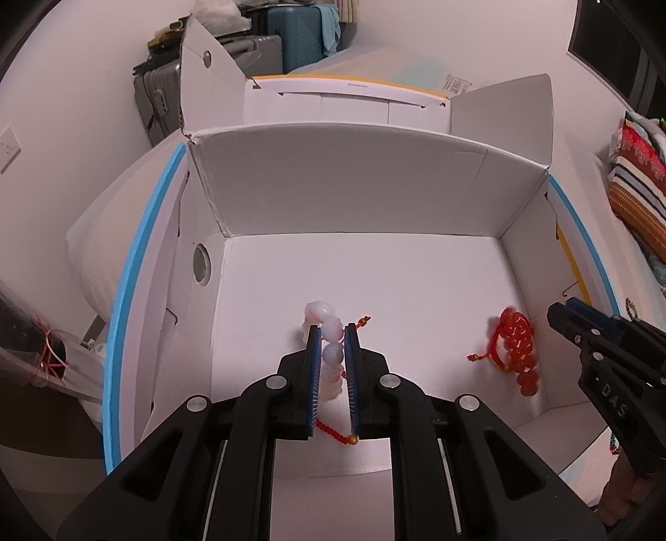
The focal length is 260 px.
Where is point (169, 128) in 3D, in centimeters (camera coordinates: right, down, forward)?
(-44.1, -39.7, 51.3)

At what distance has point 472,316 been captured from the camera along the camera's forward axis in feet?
0.722

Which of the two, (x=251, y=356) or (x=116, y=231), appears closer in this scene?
(x=251, y=356)

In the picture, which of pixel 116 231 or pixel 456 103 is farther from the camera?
pixel 456 103

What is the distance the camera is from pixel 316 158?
0.177 metres

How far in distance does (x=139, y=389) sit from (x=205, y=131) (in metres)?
0.167

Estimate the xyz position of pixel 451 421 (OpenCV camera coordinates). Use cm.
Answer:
(3.6, 4.4, 6.1)

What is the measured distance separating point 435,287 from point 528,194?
152 mm

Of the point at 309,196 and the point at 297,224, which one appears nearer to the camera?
the point at 309,196

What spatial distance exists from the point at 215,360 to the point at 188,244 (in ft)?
0.315

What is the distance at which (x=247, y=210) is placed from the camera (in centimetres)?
21.6

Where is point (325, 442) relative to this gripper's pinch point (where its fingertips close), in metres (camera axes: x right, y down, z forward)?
(-0.004, 0.092, 0.032)

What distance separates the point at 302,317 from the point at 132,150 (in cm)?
82.9

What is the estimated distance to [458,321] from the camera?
217 millimetres

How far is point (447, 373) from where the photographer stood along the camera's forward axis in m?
0.192

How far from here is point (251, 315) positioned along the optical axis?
8.25 inches

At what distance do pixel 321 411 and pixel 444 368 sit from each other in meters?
0.109

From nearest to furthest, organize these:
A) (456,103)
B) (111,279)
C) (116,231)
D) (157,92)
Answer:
(111,279) → (116,231) → (456,103) → (157,92)

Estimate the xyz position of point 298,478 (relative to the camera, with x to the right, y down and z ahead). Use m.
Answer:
(-0.025, 0.154, 0.146)

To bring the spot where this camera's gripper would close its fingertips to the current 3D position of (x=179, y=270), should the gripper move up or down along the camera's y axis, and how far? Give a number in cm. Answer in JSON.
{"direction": "up", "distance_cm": 3.7}

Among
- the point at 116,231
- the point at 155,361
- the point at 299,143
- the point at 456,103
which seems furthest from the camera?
the point at 456,103

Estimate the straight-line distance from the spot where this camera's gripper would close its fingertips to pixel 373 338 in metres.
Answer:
0.086

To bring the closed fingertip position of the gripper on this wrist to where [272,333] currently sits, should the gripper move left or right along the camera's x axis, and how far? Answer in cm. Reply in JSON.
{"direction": "left", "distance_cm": 4.8}

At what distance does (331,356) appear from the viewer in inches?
4.44

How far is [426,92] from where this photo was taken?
0.334m

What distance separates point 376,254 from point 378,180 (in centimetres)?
7.6

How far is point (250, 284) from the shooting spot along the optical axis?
8.78 inches
